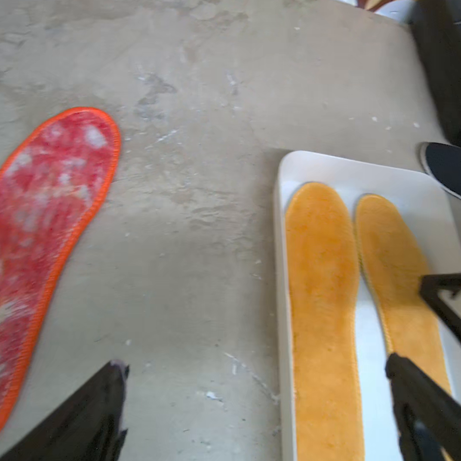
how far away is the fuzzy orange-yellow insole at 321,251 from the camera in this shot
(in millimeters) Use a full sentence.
The distance between the lens and the fuzzy orange-yellow insole at 321,251 is 261 millimeters.

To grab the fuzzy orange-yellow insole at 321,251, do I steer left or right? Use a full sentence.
To reach the fuzzy orange-yellow insole at 321,251, the hand has to go right.

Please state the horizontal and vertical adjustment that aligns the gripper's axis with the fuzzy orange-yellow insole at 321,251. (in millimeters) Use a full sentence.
The gripper should go 53 millimeters to the right and 58 millimeters down.

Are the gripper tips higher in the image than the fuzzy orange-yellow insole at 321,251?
No.

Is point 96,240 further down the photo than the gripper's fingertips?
No.

